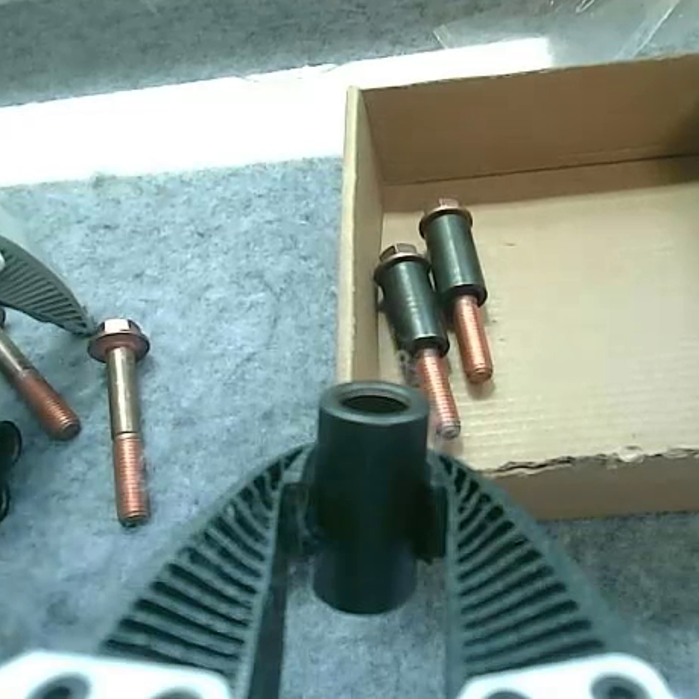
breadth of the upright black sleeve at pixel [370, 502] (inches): 1.0
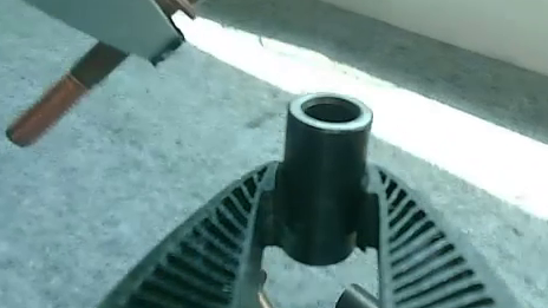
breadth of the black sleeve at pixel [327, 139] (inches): 0.7
